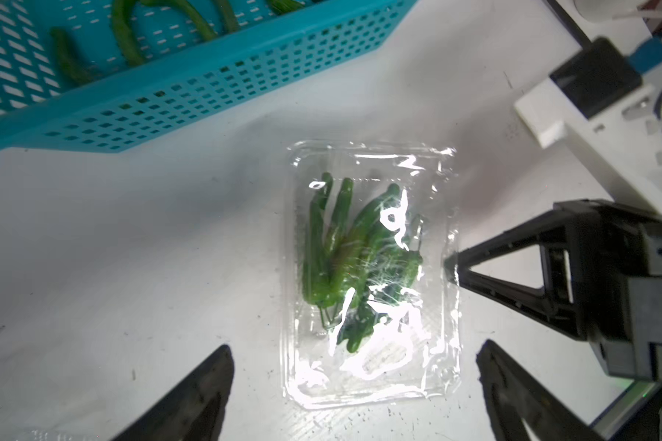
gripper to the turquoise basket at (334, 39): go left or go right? Confirmed: left.
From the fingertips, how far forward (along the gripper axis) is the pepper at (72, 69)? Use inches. It's 6.5 in.
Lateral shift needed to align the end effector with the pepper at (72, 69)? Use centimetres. It comes to 22.7 cm left.
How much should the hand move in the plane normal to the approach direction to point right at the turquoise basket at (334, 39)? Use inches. You'd move 0.5 in left and 4.6 in up.
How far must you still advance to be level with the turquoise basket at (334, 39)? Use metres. About 0.165 m along the axis.
